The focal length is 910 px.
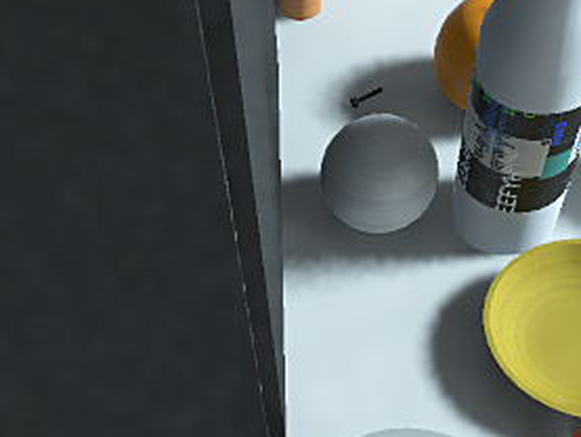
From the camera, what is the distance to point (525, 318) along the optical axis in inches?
19.69

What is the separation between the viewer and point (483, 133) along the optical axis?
18.43 inches

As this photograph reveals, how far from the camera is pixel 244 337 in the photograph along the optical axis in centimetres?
36.5

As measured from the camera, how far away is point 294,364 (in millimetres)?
495

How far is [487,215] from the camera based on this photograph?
50.8cm

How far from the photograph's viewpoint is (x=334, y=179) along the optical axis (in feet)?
1.668

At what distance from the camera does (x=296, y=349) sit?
50.0 centimetres
